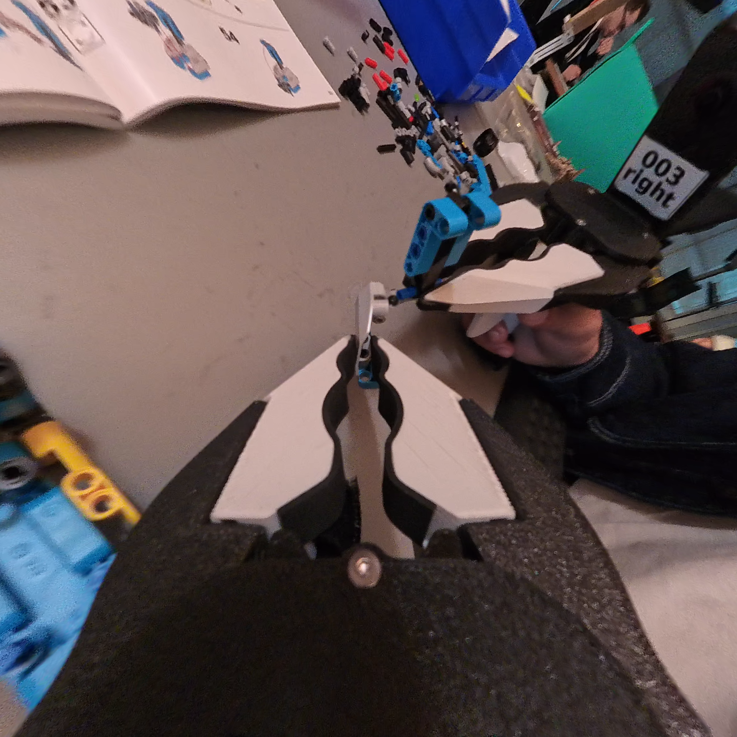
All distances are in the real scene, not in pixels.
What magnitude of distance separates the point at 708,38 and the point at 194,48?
9.24 inches

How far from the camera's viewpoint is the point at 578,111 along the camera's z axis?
103.0 cm

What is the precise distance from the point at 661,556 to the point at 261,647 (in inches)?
13.57

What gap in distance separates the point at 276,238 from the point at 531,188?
158 millimetres

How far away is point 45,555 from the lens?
0.075 meters

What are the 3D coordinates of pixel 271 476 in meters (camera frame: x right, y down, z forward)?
(-0.022, 0.025, 0.071)

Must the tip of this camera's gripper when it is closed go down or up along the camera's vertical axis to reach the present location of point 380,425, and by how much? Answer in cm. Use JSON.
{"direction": "down", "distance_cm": 4.9}

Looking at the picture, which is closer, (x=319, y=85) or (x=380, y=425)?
(x=380, y=425)

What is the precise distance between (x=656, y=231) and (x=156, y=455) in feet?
0.939

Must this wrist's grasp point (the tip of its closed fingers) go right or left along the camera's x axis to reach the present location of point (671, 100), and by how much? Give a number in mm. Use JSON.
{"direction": "right", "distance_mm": 148}

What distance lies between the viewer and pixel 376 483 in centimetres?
17.2

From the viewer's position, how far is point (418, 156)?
32.9 cm

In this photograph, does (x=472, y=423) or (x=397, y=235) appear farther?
(x=397, y=235)

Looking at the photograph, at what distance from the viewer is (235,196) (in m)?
0.163

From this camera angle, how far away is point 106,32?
0.129 m

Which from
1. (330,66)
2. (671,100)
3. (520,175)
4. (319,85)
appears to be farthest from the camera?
(520,175)

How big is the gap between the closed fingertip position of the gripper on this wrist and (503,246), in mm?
95

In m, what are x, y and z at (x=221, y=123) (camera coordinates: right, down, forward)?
(-0.081, -0.135, 0.170)

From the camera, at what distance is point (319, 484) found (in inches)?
2.73

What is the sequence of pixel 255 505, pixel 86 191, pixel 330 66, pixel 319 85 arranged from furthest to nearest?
pixel 330 66, pixel 319 85, pixel 86 191, pixel 255 505

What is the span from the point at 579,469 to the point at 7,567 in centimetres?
42.6

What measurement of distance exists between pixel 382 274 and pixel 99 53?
17.0 centimetres

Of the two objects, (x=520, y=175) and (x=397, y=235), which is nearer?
(x=397, y=235)

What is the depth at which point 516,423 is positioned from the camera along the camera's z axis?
27.3 centimetres

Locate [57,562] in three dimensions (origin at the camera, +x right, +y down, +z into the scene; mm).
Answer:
(-76, 48, 76)

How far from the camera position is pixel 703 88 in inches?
5.48

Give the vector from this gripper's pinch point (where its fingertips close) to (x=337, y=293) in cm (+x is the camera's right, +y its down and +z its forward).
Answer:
(-1.9, -3.2, 4.1)
